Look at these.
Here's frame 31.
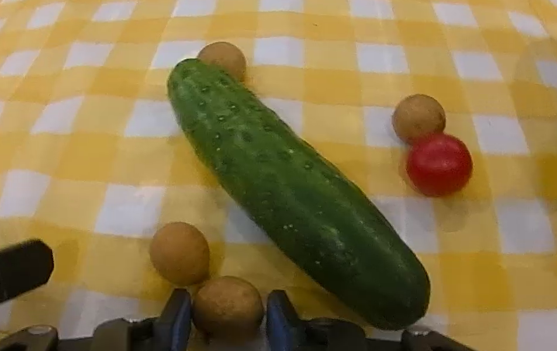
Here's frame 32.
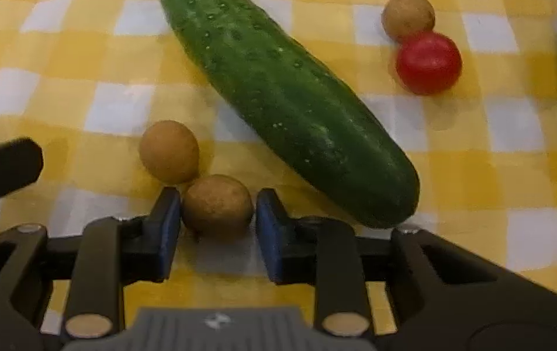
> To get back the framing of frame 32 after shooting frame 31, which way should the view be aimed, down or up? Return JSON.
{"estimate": "down"}
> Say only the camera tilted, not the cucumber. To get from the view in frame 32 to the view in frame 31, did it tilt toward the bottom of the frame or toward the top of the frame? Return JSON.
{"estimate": "toward the top of the frame"}
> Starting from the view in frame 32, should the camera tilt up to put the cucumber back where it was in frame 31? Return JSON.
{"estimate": "yes"}
